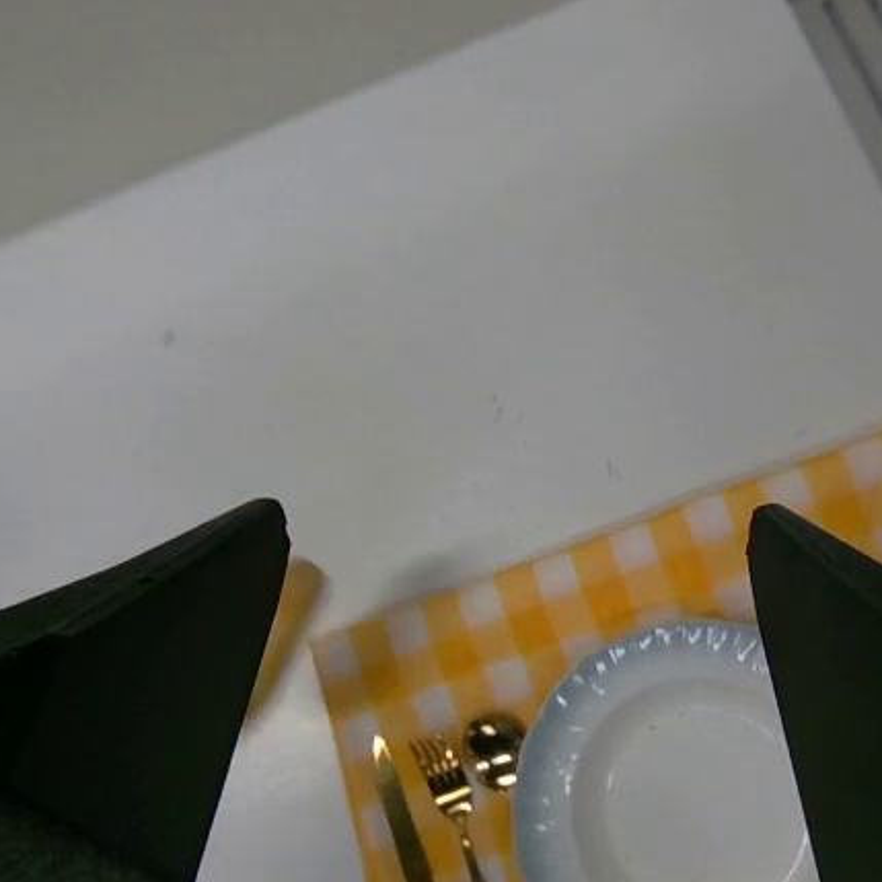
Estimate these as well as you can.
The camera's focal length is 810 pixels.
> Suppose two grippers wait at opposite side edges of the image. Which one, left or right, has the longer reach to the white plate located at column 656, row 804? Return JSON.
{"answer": "left"}
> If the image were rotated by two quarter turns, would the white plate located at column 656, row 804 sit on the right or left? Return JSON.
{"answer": "left"}
